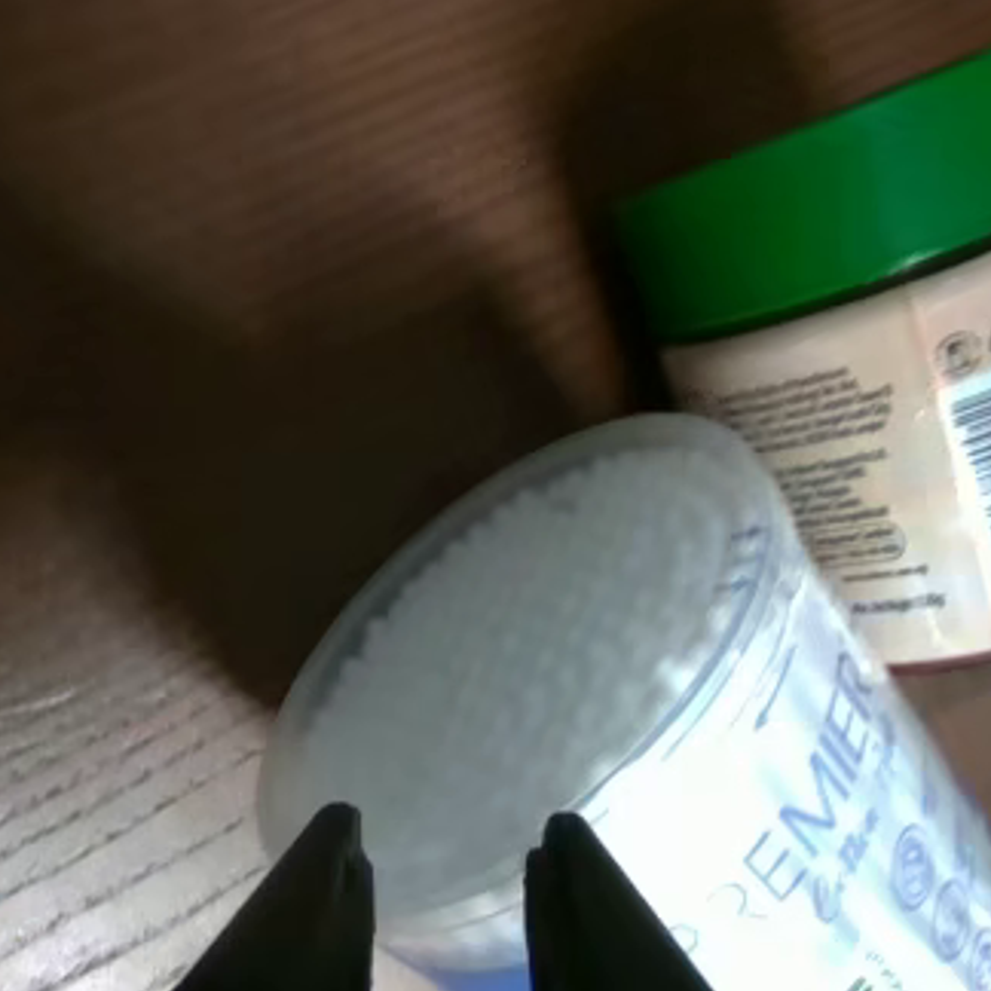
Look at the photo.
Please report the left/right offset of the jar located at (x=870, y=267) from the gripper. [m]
right by 0.058
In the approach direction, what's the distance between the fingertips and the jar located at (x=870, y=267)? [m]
0.064
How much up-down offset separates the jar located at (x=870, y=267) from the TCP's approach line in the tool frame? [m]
up by 0.043
